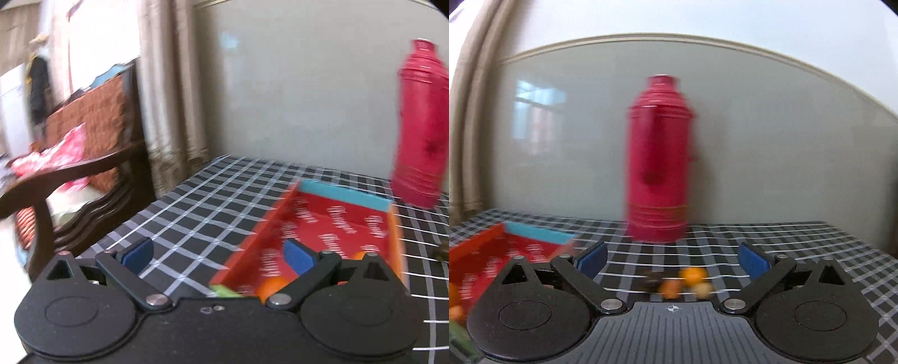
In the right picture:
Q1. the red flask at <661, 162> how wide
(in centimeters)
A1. Approximately 13.3 cm.

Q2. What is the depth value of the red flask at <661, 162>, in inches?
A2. Approximately 15.4 in.

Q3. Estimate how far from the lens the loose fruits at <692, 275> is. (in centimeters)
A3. Approximately 27.0 cm.

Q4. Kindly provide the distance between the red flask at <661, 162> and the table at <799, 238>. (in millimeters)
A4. Approximately 392 mm.

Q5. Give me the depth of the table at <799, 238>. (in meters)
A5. Approximately 0.456 m.

